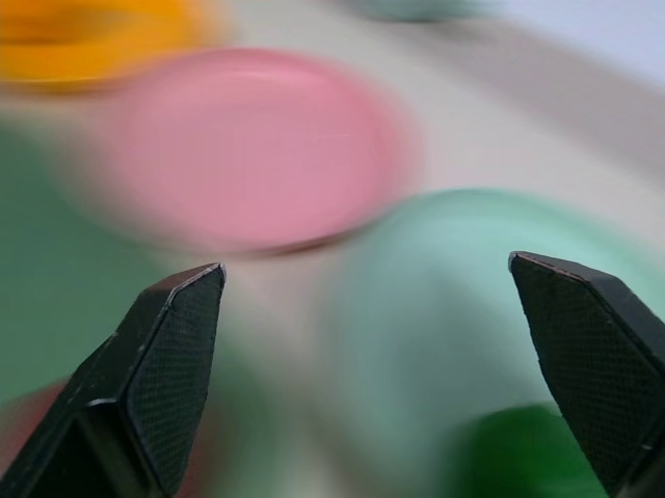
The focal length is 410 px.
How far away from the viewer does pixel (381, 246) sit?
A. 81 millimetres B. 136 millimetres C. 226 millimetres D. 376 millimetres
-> C
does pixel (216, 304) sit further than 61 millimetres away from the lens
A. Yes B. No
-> A
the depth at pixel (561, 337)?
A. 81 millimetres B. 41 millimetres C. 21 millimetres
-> A
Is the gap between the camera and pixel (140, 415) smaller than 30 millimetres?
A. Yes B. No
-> B
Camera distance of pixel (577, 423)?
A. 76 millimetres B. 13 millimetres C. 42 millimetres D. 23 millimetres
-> A
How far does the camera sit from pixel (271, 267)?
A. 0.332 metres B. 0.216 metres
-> B
